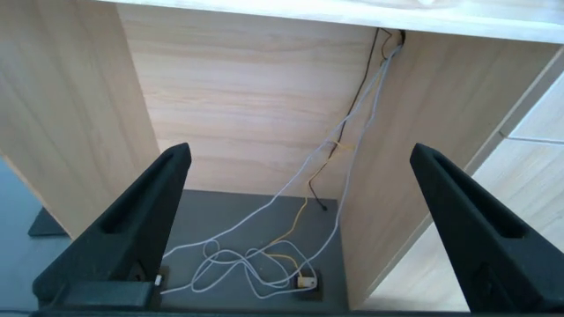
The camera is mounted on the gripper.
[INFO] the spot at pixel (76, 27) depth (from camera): 0.657 m
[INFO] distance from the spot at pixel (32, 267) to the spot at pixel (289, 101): 1.103 m
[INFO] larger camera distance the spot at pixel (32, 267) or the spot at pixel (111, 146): the spot at pixel (32, 267)
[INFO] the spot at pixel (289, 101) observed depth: 0.982 m
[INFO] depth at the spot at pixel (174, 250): 1.151 m
